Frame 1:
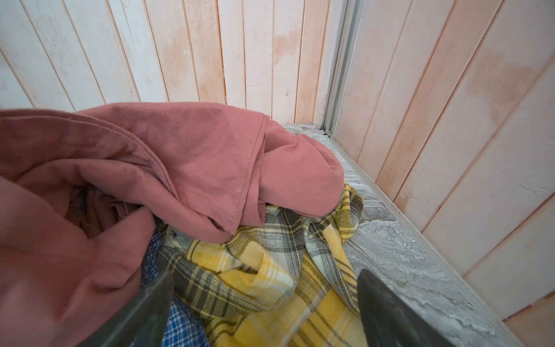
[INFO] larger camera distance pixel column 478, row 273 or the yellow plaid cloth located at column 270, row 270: Pixel column 478, row 273.
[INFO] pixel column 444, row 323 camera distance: 18.0 centimetres.
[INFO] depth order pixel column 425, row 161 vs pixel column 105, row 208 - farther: Pixel column 425, row 161.
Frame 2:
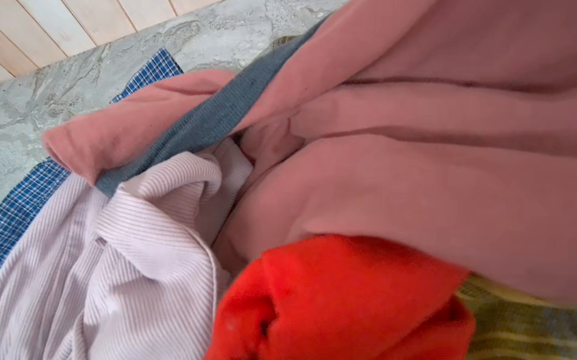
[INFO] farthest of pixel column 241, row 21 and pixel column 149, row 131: Pixel column 241, row 21.
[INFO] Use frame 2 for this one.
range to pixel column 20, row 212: 20.2 centimetres.
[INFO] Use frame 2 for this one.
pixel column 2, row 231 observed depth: 19.7 centimetres.
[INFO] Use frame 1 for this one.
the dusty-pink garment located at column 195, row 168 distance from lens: 17.4 centimetres.
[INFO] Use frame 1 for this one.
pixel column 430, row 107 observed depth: 28.1 centimetres.
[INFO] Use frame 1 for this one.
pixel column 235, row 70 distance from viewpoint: 44.6 centimetres.
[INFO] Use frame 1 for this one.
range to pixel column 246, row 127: 16.1 centimetres.
